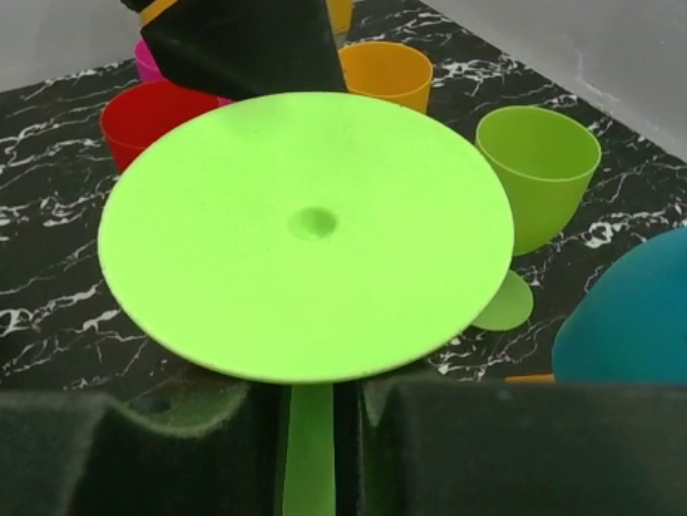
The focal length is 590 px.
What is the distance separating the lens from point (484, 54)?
80.8 cm

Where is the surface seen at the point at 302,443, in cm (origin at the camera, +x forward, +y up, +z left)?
(10.2, -3.2, 0.7)

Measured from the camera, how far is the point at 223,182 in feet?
0.367

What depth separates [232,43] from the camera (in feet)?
0.552

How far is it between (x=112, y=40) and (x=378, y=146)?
78.9cm

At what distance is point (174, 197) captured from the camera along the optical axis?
10.8cm

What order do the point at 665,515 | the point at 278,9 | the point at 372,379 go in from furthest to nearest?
the point at 278,9 > the point at 372,379 > the point at 665,515

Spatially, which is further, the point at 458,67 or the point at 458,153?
the point at 458,67

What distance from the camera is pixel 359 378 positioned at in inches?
3.37

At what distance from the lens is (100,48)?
0.783 metres

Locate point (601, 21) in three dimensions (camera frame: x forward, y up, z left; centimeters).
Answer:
(70.6, 29.4, -32.1)

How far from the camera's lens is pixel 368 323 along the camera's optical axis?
0.296ft

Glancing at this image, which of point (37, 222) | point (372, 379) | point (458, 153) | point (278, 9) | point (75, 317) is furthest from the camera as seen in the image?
point (37, 222)

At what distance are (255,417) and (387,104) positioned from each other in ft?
0.276

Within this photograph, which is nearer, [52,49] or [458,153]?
[458,153]

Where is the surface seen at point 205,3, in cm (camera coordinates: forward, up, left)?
(17.7, 7.9, 4.3)

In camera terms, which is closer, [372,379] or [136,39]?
[372,379]

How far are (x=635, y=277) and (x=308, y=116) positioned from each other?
0.150 metres

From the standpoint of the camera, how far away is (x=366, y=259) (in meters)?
0.100

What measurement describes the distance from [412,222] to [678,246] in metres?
0.143

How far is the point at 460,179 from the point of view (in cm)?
11.2

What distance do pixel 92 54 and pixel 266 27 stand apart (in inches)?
28.51
